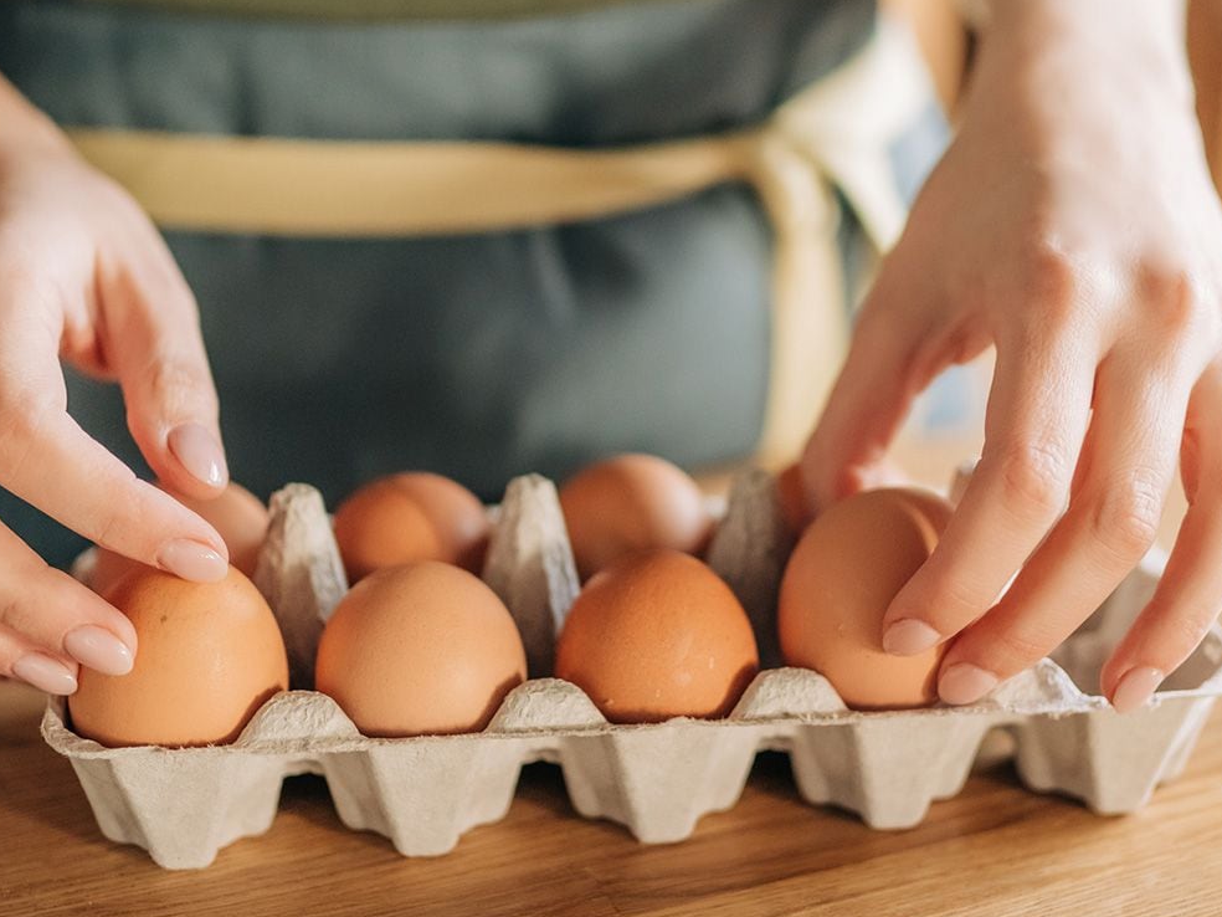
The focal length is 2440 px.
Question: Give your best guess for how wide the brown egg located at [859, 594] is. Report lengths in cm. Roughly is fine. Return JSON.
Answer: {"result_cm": 5}

